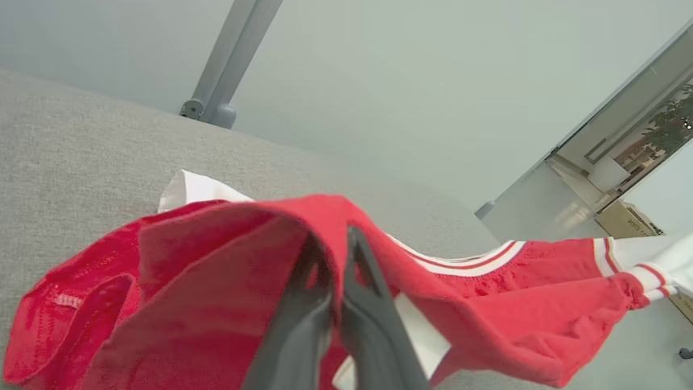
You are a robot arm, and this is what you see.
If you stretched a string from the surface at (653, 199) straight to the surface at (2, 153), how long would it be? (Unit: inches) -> 148.2
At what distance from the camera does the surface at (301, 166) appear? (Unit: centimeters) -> 43.3
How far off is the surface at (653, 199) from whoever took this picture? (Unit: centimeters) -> 303.4
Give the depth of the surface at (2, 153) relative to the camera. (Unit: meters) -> 0.227
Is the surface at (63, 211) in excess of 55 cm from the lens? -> no
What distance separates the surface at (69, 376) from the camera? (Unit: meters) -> 0.164
